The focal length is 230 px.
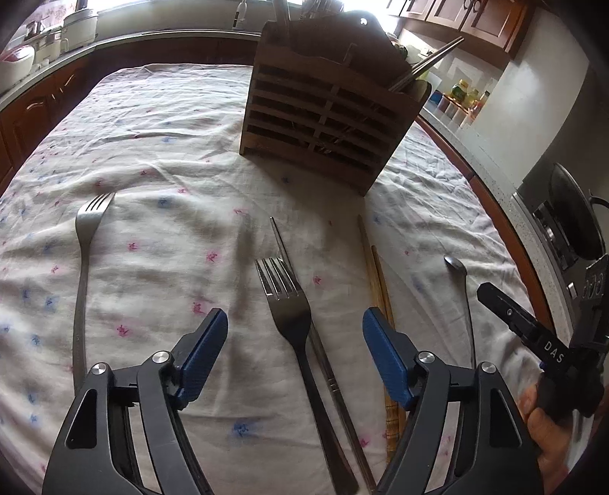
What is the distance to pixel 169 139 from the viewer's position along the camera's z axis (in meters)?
0.21

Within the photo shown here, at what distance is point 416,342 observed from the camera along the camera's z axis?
15.5 centimetres

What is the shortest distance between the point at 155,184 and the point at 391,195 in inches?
9.63

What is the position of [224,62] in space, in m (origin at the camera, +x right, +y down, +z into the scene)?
(-0.333, -0.912, 0.836)

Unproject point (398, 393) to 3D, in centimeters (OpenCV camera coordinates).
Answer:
(3.8, 5.2, 6.6)

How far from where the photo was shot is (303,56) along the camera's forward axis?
0.14 metres

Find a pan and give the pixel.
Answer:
[575,225]

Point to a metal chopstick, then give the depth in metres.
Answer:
(318, 344), 0.134 metres

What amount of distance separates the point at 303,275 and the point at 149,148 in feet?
0.65

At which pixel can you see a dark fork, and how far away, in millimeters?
[301, 335], 127 millimeters

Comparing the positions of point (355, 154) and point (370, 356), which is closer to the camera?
point (370, 356)

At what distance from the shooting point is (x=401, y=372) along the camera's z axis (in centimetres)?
6.8

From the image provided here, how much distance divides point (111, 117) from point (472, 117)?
117.0 cm

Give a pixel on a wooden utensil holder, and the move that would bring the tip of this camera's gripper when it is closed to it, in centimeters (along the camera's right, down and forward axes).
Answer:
(324, 118), offset (2.8, -14.9, 5.1)

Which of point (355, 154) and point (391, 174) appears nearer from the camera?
point (355, 154)

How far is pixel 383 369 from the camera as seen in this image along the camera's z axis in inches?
3.28

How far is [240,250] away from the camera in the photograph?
15.7 centimetres

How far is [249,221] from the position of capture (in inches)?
6.82

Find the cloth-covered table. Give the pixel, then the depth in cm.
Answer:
(160, 160), 18.4 cm

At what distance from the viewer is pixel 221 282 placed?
0.14 metres

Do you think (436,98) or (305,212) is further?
(436,98)

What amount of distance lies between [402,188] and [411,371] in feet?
0.85
